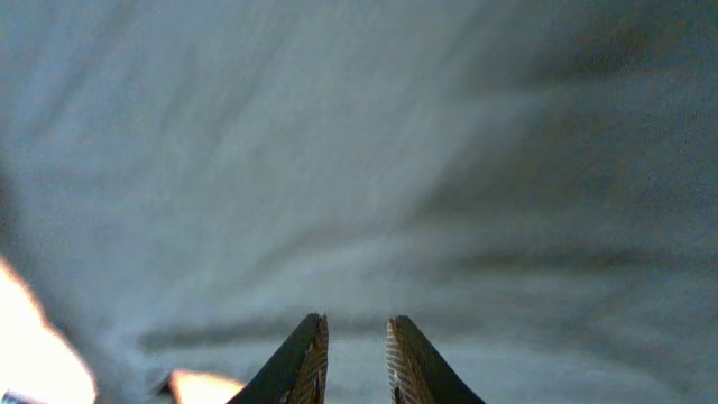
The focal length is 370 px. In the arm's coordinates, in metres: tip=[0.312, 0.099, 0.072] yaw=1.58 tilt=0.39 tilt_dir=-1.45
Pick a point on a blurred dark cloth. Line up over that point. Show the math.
Blurred dark cloth: pixel (370, 168)
Where the gripper would land: (427, 201)
Error right in the picture ≈ -0.028 m
Error up in the picture ≈ 0.011 m
Picture right, in the arm's axes = (cos(yaw), sin(yaw)) = (cos(1.58), sin(1.58)) = (-0.009, 1.000)
Picture up, in the arm's axes = (-sin(yaw), cos(yaw)) = (-1.000, -0.009)
Move = error right × picture right + error up × picture up = -0.028 × (-0.009, 1.000) + 0.011 × (-1.000, -0.009) = (-0.011, -0.028) m
Goal = tip + move = (0.312, 0.099) + (-0.011, -0.028) = (0.301, 0.071) m
Length of the move = √((-0.011)² + (-0.028)²) = 0.030 m
Already lined up (within 0.02 m)? 0.030 ≥ 0.02, so no
